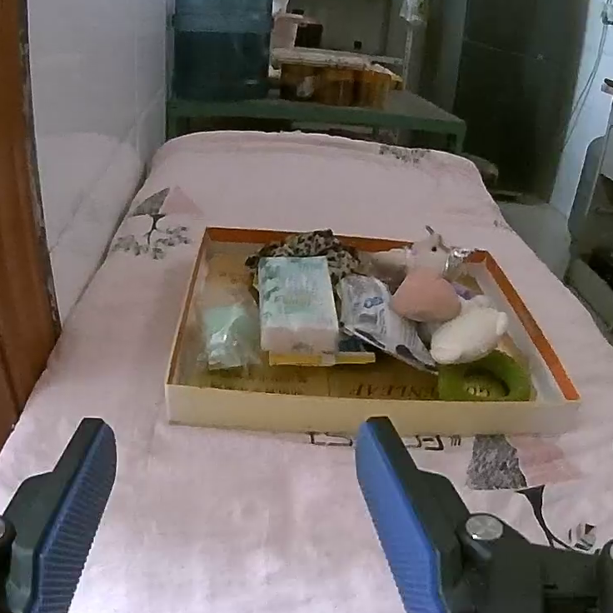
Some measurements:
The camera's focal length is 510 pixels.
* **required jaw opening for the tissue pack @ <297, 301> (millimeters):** 53
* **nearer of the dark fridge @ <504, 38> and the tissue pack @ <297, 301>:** tissue pack
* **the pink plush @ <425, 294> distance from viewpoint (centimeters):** 34.9
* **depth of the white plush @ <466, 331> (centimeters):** 33.5
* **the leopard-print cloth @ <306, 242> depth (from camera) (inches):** 17.4
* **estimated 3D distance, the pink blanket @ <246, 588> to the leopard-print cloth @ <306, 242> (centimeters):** 29.2
